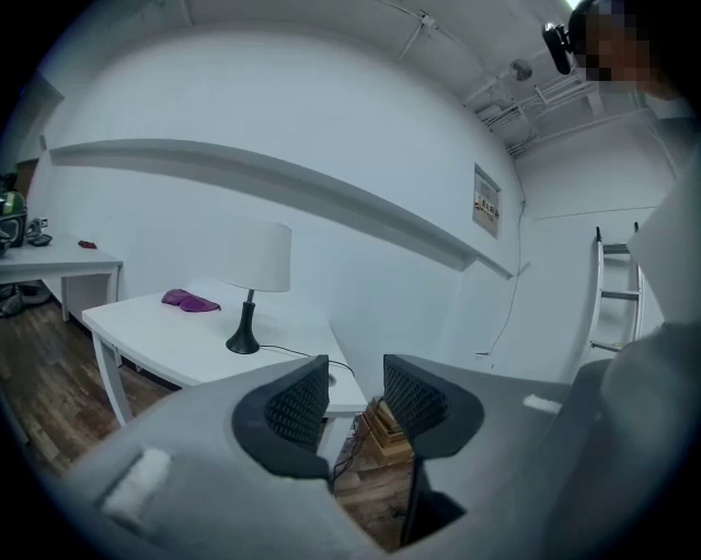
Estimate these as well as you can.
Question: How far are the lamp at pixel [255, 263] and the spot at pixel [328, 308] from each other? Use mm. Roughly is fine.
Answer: 568

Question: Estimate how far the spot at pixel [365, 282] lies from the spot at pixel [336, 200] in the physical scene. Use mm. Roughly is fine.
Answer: 476

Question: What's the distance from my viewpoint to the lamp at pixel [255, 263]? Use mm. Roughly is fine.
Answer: 340

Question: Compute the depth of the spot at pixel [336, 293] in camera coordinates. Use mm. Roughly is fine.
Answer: 871

